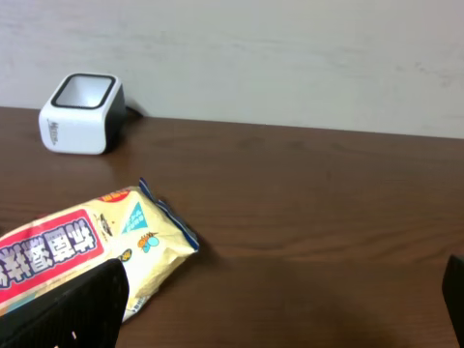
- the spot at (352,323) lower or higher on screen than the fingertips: lower
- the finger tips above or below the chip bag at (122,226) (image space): below
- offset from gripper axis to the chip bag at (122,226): 135 mm to the left, then 82 mm down
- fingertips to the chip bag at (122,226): 218 mm
